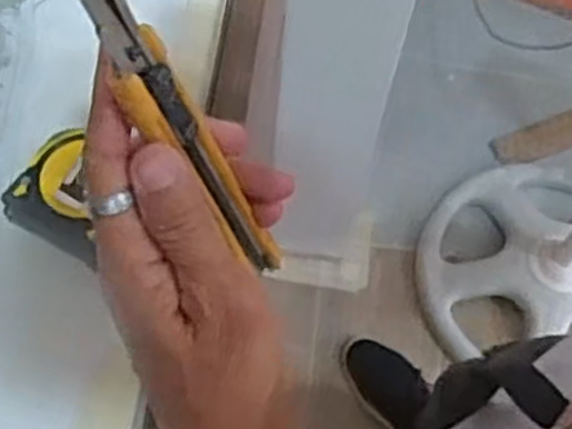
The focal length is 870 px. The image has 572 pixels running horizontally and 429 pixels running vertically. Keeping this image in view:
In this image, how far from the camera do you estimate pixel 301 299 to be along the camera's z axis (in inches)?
59.50

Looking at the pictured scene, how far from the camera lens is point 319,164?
1505 millimetres

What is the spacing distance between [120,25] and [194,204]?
2.65 inches

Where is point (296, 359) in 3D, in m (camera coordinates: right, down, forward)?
(0.015, 0.233, 1.433)

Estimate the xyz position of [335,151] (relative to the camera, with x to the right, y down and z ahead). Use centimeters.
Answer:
(8.3, -10.8, 150.6)

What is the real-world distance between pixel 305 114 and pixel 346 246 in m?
0.238

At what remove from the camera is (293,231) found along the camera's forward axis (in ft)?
4.966

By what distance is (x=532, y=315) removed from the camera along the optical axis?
1468mm

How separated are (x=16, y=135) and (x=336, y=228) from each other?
1051mm

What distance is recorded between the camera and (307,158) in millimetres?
1503

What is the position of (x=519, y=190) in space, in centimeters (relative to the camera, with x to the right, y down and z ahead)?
(39.9, -4.2, 153.7)

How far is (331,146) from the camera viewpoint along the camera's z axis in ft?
4.925

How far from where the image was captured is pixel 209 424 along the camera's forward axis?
304mm

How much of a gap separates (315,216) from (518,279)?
0.342m

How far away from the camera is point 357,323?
1505 millimetres

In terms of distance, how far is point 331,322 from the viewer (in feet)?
4.879
